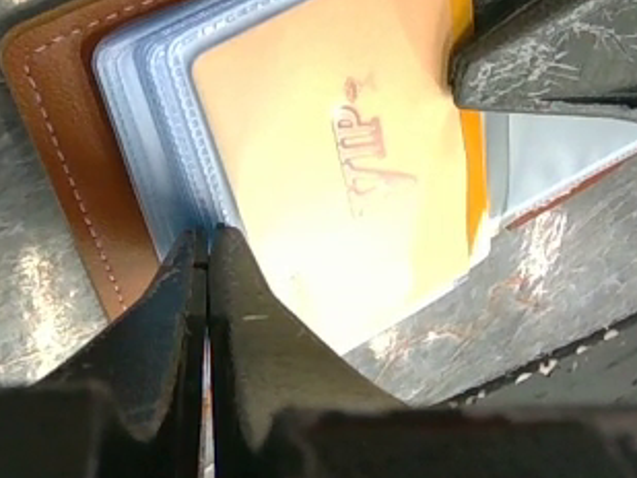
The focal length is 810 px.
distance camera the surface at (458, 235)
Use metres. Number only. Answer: 0.184
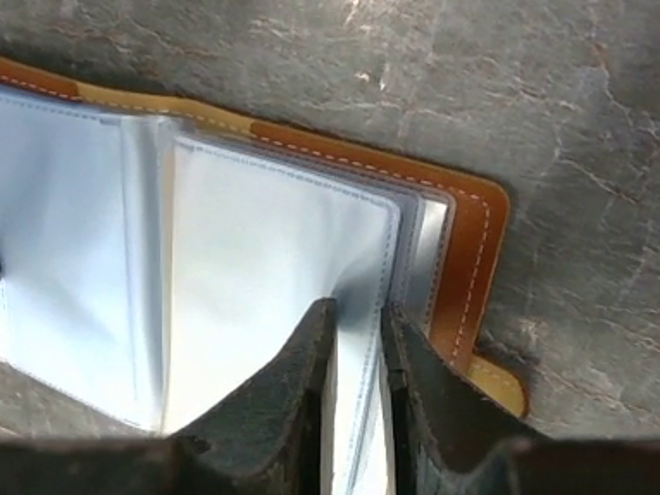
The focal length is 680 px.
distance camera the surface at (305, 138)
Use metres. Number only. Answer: 0.147
